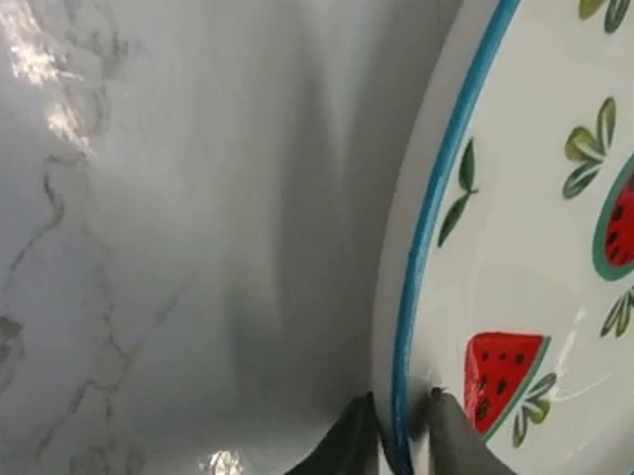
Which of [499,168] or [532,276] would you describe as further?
[532,276]

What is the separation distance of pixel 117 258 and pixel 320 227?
1.38 inches

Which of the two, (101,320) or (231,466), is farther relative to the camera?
(231,466)

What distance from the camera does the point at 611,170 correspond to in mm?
160

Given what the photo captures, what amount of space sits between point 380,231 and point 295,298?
2.1cm

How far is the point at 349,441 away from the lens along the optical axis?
0.362 ft

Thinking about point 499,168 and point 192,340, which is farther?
point 499,168

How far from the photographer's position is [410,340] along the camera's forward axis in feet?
0.437

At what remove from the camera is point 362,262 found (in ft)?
0.434

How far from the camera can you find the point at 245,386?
0.126 meters

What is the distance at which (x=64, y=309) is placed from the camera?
100mm

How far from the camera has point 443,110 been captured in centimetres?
12.1

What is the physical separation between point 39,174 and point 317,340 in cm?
5.9

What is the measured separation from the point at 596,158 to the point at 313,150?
7.3 cm

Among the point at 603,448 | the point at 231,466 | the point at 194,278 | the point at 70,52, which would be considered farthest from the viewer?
the point at 603,448

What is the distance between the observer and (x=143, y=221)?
102 millimetres

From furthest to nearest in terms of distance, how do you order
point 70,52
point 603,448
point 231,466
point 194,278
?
point 603,448, point 231,466, point 194,278, point 70,52

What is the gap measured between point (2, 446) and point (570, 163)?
0.117 meters

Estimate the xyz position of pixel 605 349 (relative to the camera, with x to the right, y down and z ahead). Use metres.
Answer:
(0.084, 0.032, 0.198)

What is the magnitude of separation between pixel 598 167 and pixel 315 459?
95 mm

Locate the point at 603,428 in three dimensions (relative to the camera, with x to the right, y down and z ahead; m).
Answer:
(0.095, 0.063, 0.223)

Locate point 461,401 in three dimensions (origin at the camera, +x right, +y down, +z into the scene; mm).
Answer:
(33, 37, 157)

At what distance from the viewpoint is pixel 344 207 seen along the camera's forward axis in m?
0.124
